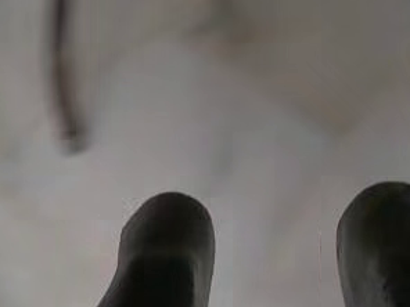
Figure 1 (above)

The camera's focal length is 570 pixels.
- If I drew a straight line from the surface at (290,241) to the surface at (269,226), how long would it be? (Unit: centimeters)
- 2.9 centimetres
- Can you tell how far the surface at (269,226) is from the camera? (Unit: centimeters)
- 62.2 centimetres
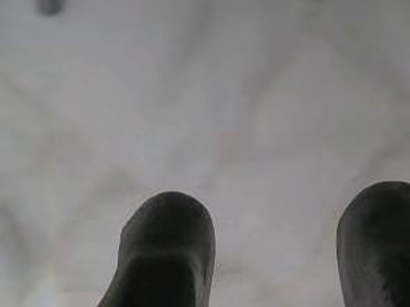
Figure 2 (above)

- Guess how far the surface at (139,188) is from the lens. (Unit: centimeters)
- 63.8 centimetres
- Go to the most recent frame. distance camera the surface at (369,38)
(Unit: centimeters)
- 59.5 centimetres
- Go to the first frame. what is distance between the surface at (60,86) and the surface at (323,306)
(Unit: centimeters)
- 37.6 centimetres
